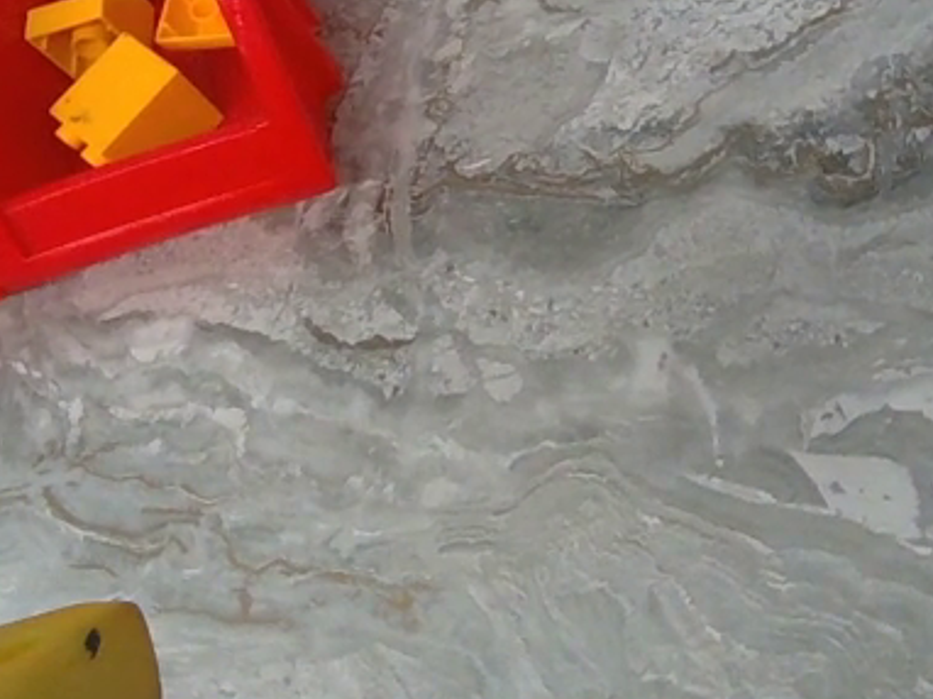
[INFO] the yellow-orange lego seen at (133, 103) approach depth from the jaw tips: 9.7 in.
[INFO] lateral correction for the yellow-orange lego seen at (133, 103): Left.
